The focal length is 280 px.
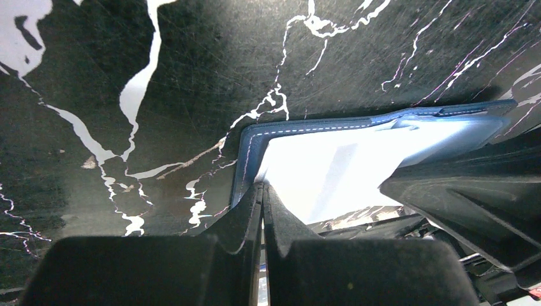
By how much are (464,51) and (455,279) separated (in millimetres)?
116

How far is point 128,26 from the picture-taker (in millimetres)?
65

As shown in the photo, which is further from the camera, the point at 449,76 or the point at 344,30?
the point at 449,76

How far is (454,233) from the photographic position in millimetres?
162

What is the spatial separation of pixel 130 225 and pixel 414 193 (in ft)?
0.540

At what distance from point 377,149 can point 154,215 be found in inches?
4.83

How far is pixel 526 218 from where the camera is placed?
0.145 meters

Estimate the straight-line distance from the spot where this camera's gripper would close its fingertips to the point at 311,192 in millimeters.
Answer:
36

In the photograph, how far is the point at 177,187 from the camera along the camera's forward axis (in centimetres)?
13.0

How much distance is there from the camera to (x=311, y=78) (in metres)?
0.098

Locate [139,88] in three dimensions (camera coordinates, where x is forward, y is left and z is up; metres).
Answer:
(0.080, 0.037, 0.019)

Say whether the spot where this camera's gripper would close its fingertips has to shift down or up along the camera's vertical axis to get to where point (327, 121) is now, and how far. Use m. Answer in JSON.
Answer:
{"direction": "up", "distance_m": 0.032}

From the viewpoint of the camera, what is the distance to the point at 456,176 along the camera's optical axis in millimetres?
148

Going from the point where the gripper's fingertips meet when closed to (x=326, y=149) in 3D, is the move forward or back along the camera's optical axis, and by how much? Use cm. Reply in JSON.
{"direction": "back", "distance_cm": 1.9}

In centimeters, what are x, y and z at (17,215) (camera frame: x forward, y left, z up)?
(11.1, 10.1, -2.5)

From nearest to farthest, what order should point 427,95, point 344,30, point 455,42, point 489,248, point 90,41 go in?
point 90,41, point 344,30, point 455,42, point 427,95, point 489,248

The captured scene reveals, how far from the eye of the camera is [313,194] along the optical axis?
171mm

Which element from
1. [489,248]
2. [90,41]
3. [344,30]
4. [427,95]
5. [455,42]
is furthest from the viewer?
[489,248]

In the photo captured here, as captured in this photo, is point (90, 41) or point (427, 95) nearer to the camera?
point (90, 41)

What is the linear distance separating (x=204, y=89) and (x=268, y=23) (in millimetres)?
28

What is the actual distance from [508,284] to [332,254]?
0.518 metres

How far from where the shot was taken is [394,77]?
11.2 centimetres

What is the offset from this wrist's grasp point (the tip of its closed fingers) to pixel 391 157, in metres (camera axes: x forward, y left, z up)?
(0.006, -0.073, 0.017)

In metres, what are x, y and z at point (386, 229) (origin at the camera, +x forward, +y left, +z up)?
(0.397, -0.175, -0.107)

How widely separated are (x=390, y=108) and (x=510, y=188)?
77 millimetres

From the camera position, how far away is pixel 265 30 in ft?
0.253

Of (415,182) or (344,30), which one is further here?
(415,182)
